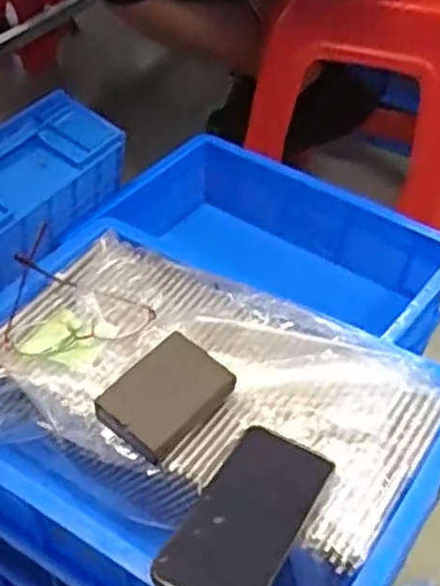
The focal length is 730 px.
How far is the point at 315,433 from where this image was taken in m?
0.59

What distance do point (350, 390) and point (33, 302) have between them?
29.8 centimetres

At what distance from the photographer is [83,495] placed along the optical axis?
0.63 m

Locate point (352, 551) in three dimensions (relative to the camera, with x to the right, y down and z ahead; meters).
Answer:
(0.096, 0.185, 0.515)

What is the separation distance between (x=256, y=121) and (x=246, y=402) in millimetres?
627

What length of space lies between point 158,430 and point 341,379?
0.534 ft

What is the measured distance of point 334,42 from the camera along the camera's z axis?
108.7 centimetres

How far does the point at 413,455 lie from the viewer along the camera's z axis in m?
0.58

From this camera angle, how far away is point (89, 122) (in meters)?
0.93

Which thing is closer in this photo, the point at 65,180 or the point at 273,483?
the point at 273,483

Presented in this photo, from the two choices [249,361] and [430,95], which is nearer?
[249,361]

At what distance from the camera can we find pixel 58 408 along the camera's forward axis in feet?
1.96

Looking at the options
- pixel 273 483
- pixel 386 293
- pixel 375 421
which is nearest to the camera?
pixel 273 483

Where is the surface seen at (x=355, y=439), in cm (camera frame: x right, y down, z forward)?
(11.0, 12.0, 59.8)

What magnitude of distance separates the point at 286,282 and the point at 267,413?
478mm

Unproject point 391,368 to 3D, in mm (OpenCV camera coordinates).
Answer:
(141, 63, 616)

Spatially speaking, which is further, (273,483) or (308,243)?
(308,243)

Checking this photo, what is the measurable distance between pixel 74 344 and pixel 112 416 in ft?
0.33

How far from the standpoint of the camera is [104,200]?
962 millimetres

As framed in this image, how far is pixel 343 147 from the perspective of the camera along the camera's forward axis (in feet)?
4.83

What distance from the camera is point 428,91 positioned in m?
1.05

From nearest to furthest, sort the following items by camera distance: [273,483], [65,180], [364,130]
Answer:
[273,483] < [65,180] < [364,130]

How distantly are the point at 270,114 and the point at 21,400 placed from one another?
2.178 ft
